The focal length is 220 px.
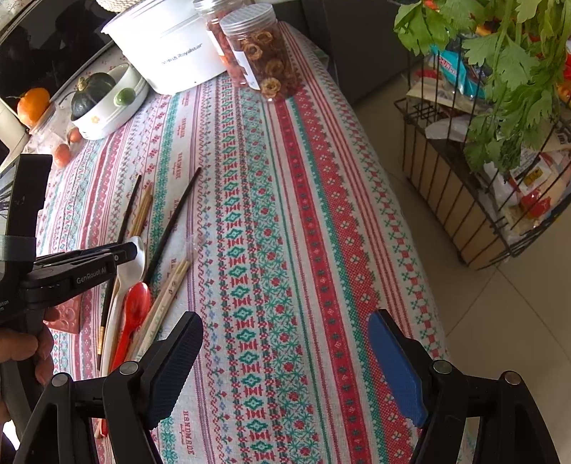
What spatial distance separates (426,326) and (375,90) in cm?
71.6

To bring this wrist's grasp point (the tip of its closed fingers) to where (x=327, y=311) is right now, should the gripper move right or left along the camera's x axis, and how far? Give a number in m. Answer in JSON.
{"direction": "right", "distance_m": 0.029}

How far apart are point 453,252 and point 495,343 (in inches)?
8.67

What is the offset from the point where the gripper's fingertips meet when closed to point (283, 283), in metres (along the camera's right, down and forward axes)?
(-0.003, -0.002, 0.073)

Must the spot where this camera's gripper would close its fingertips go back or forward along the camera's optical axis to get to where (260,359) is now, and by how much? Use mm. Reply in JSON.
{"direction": "forward", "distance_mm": 54}

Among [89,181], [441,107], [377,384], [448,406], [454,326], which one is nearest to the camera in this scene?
[448,406]

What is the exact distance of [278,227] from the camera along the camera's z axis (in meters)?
0.224

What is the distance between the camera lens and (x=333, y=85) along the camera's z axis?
0.947ft

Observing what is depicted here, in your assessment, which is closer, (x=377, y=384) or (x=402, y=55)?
(x=377, y=384)

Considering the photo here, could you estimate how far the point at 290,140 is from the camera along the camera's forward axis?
10.31 inches

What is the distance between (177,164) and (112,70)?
12.79 inches

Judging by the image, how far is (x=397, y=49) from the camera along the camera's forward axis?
558 millimetres

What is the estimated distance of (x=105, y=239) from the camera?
0.931ft

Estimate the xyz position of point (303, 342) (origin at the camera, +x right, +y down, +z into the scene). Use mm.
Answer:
(12, 74, 179)

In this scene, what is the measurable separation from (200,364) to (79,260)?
0.421ft

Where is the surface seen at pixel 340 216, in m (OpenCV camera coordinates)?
(0.044, -0.019, 0.209)

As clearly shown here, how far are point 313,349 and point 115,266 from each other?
0.528ft

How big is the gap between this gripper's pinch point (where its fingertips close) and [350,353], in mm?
71

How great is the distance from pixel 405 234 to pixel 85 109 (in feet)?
1.731

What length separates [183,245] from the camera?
24.5cm

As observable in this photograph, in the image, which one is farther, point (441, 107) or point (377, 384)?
point (441, 107)

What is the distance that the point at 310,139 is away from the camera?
0.255m

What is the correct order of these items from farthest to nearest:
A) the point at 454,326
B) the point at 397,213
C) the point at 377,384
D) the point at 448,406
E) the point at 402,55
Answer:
1. the point at 402,55
2. the point at 454,326
3. the point at 397,213
4. the point at 377,384
5. the point at 448,406

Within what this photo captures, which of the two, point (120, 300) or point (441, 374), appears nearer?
point (441, 374)

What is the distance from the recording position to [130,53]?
0.889ft

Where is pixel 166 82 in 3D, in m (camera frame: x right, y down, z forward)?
(-0.191, -0.251, 0.329)

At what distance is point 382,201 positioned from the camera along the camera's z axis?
0.688 ft
